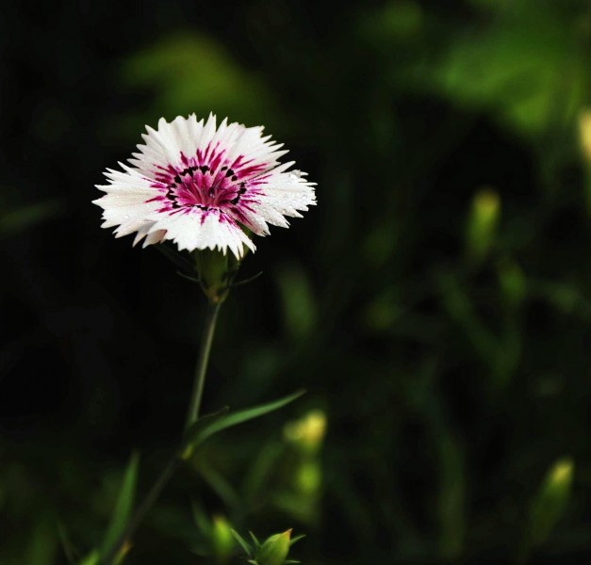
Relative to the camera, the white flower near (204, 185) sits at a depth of 8 in.
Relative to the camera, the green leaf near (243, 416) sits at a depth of 8 in.
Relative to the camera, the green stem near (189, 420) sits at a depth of 8 in.
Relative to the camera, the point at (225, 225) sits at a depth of 7 in.
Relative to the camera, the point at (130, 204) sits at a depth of 7 in.
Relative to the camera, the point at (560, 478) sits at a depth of 11 in.
